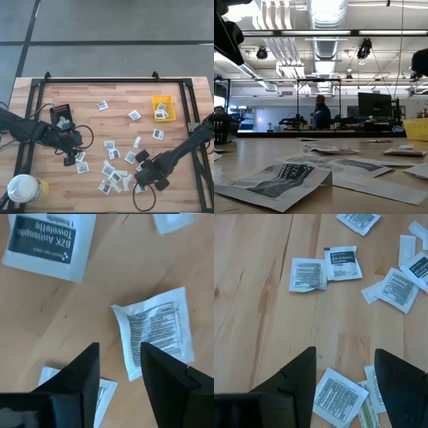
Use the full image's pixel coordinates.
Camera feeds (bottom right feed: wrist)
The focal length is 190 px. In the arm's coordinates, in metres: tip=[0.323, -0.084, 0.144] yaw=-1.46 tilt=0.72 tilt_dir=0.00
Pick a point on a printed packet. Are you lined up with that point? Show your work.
Printed packet: at (336, 396)
Spot straight below the gripper: (329, 377)
Offset right in the image ≈ 0.008 m
Offset up in the image ≈ -0.022 m
Image right, in the arm's axes = (cos(yaw), sin(yaw)) = (cos(-1.46), sin(-1.46)) = (0.111, -0.994)
Image up, in the arm's axes = (-sin(yaw), cos(yaw)) = (0.994, 0.111)
Move = offset right × image right + offset up × image up = 0.008 × (0.111, -0.994) + (-0.022) × (0.994, 0.111) = (-0.021, -0.010) m
Goal = tip + move = (0.323, -0.084) + (-0.021, -0.010) = (0.302, -0.094) m
Length of the move = √((-0.021)² + (-0.010)²) = 0.023 m
Lined up (within 0.02 m)? 0.023 ≥ 0.02, so no
